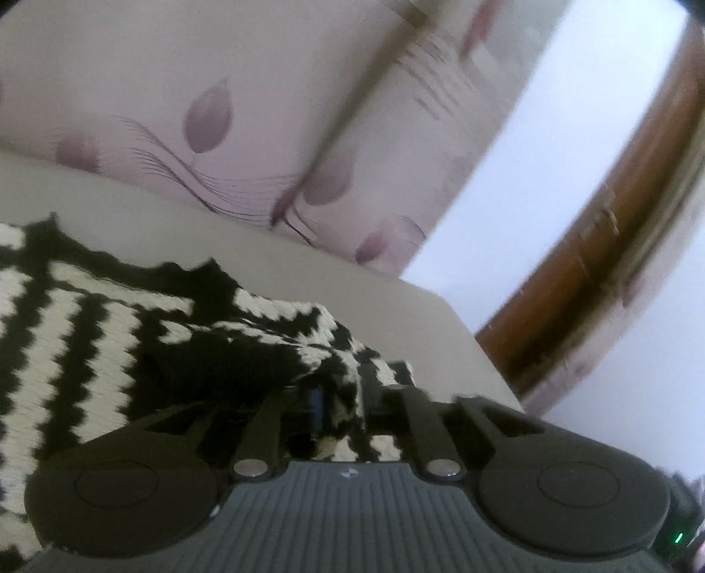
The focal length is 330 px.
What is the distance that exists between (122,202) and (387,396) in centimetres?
31.3

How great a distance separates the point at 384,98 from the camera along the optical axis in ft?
0.987

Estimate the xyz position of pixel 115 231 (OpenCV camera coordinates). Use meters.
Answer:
(-0.206, -0.055, 0.233)

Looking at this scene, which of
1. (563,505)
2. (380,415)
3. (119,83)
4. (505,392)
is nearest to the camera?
(563,505)

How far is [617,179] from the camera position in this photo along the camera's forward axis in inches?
24.59

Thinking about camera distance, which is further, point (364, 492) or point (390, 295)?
point (390, 295)

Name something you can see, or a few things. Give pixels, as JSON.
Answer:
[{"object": "striped knit garment", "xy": [88, 335]}]

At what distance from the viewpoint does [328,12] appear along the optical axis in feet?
0.810

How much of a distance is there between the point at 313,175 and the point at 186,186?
15.1cm

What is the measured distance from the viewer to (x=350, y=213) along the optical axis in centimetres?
41.8

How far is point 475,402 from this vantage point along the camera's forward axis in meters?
0.088

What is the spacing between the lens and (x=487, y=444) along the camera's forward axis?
66 millimetres

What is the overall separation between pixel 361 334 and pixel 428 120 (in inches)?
10.25

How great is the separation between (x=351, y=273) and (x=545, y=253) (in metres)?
0.552

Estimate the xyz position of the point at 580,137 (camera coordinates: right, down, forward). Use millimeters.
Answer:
(472, -321, 496)

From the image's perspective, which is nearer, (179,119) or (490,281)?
(179,119)

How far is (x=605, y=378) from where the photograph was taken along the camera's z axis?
109.2cm

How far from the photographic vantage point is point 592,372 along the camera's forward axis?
1150 mm
